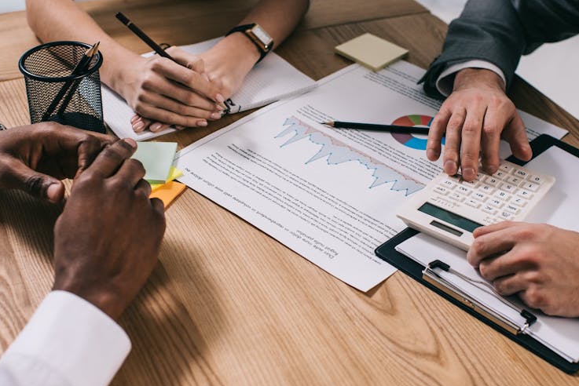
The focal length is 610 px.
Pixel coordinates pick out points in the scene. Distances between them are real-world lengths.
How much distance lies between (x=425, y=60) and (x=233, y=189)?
0.52m

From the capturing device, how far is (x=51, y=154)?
32.0 inches

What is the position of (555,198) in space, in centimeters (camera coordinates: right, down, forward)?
(36, 1, 81)

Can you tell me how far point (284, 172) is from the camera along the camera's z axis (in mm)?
869

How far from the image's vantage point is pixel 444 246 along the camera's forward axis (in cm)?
75

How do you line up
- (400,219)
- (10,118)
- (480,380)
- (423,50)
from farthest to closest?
(423,50) > (10,118) > (400,219) > (480,380)

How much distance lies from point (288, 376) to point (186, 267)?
0.20 metres

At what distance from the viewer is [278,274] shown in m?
0.72

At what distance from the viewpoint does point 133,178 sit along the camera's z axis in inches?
28.7

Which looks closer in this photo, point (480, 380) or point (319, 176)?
point (480, 380)

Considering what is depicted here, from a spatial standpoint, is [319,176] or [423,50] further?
[423,50]

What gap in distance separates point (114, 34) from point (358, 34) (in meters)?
0.46

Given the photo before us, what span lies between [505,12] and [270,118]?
0.53 meters

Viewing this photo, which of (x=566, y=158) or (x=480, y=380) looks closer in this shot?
(x=480, y=380)

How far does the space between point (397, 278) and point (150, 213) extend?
297 millimetres

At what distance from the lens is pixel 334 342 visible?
25.4 inches

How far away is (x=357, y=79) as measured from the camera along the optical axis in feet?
3.53

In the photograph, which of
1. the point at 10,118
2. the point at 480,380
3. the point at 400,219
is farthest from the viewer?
the point at 10,118

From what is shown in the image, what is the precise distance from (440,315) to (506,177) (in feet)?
0.85

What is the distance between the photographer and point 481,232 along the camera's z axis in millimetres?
718

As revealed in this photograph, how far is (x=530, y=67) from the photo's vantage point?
2.72 meters

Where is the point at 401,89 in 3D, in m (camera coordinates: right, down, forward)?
(0.19, -0.18, 1.06)

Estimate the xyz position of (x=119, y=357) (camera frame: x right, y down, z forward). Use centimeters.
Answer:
(-16, 16, 60)
